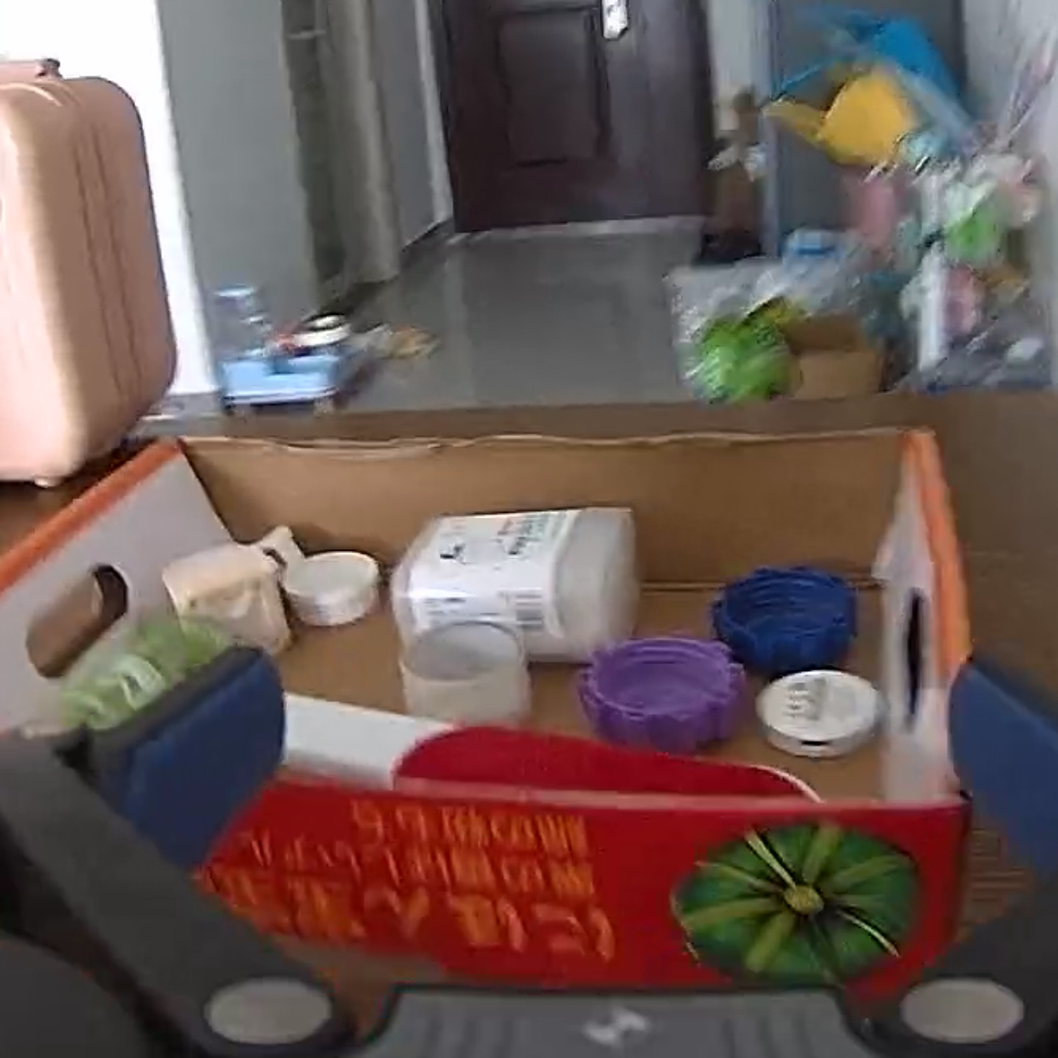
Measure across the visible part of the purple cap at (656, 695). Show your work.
True size ~ 5.3 cm
Edge pixels: (580, 695), (745, 695)
Size in pixels = 745 - 580 = 165 px
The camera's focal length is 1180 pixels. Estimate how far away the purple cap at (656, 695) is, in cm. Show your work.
Distance = focal length * true size / size in pixels = 1180 * 5.3 / 165 = 37.9 cm
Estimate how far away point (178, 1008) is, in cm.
5.5
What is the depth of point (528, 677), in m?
0.394
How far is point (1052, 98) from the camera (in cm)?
195.1
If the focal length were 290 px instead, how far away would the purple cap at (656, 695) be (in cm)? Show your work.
Distance = focal length * true size / size in pixels = 290 * 5.3 / 165 = 9.3 cm
